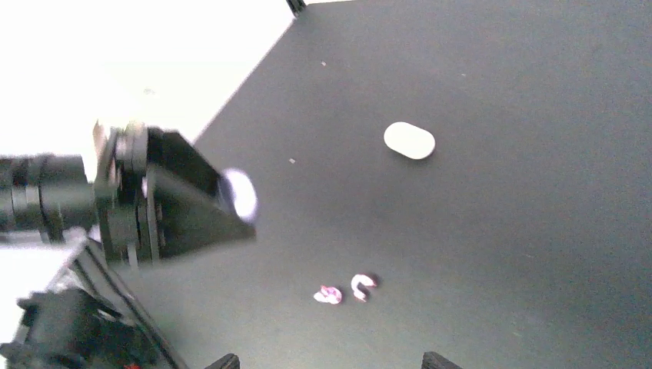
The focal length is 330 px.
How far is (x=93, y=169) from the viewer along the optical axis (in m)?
0.203

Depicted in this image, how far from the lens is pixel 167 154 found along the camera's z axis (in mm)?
244

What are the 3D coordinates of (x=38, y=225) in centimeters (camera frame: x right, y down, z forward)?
(-18.0, 2.5, 20.9)

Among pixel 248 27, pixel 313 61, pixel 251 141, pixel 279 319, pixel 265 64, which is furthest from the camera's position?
pixel 248 27

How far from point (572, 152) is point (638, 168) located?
2.12 inches

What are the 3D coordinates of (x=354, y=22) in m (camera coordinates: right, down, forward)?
(0.066, -0.330, 0.672)

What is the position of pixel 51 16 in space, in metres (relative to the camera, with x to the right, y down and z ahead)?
(-0.437, -0.274, 0.533)

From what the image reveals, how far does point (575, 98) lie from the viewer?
1.239 ft

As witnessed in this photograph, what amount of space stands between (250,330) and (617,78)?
0.513 m

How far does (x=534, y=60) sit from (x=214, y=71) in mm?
629

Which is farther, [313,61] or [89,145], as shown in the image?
[313,61]

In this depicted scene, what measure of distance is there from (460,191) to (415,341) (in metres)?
0.170

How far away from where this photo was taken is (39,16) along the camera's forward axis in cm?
52.2

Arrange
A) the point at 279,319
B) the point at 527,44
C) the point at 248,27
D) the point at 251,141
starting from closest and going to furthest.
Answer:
the point at 279,319 < the point at 527,44 < the point at 251,141 < the point at 248,27

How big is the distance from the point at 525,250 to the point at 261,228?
0.327 meters

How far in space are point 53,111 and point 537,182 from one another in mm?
736

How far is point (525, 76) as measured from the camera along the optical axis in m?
0.424

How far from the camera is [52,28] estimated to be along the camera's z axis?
53.7cm

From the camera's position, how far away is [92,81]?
597 millimetres

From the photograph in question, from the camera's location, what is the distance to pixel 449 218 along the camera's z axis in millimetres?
369

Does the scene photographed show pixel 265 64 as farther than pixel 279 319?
Yes

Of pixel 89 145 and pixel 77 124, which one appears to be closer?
pixel 89 145

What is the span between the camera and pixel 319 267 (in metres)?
0.408
